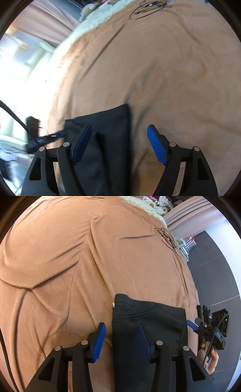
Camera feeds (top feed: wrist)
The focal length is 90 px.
1. What is the distance between the camera and the spot at x=68, y=50, in cm? Answer in JSON.
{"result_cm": 66.3}
2. Ranking the spot at x=40, y=85 and the spot at x=77, y=26 by distance from the camera, which comes out farther? Answer in JSON.
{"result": "spot at x=77, y=26"}
3. What is the distance between the camera and the spot at x=51, y=76, in cm? Answer in JSON.
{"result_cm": 74.3}
